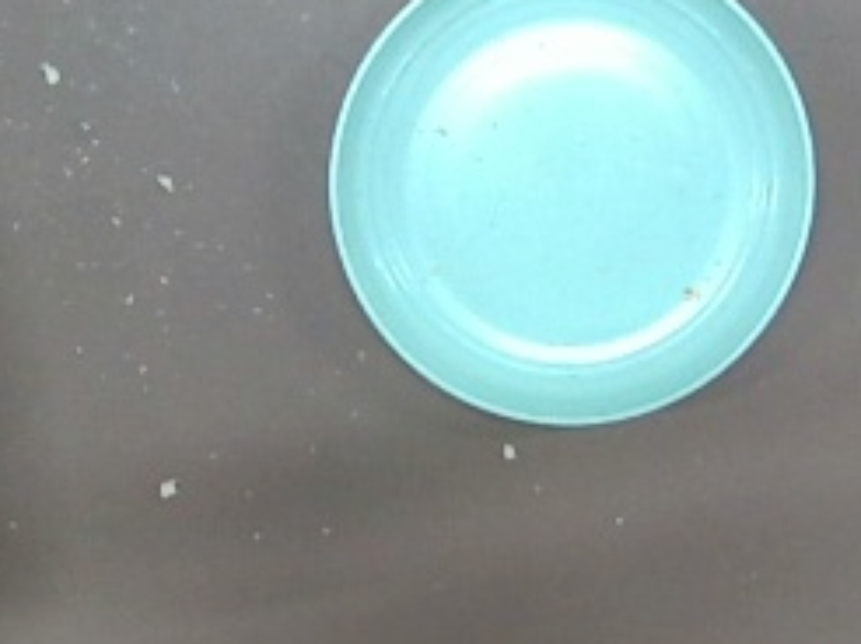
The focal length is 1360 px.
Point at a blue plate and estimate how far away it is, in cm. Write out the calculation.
Pixel: (572, 169)
Opposite edges: (330, 182), (813, 182)
Size in the image = 813 - 330 = 483 px
Physical size: about 19.9 cm
Depth = focal length * physical size / size in the image = 1360 * 19.9 / 483 = 56.0 cm
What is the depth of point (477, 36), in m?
0.56
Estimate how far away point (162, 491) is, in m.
0.60
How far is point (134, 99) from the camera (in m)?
0.57
